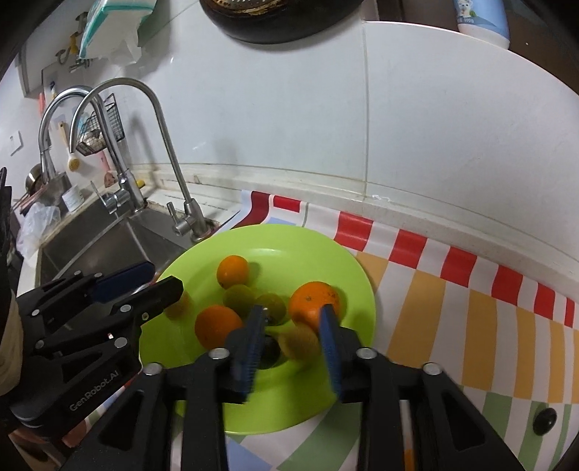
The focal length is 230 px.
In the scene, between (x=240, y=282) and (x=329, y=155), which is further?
(x=329, y=155)

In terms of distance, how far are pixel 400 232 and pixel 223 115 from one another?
28.8 centimetres

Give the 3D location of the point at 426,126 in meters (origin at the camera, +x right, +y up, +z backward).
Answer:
(0.130, 0.107, -0.170)

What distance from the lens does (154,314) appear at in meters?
0.11

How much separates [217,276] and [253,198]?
0.504 feet

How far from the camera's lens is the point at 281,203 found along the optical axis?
30.4cm

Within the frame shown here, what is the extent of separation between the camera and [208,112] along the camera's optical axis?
30.1cm

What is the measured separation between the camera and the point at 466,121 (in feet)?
0.46

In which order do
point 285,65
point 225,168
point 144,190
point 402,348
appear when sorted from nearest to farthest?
1. point 402,348
2. point 285,65
3. point 225,168
4. point 144,190

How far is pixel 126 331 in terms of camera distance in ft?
0.28

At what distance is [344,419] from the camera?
0.12 meters

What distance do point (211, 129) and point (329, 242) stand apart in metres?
0.26

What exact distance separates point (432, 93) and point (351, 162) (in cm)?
12.4

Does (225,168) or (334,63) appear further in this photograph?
(225,168)

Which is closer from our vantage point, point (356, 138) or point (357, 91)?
point (357, 91)

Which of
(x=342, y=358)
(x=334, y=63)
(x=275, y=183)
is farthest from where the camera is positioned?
(x=275, y=183)

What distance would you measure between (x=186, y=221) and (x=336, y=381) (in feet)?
0.97

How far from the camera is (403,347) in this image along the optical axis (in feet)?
0.50

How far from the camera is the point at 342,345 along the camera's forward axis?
0.243 ft

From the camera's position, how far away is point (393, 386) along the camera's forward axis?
0.167 feet

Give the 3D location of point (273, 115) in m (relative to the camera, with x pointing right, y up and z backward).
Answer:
(-0.020, 0.150, -0.255)

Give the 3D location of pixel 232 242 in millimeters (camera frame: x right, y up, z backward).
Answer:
(-66, -7, -257)

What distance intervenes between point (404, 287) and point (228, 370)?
19.0 centimetres
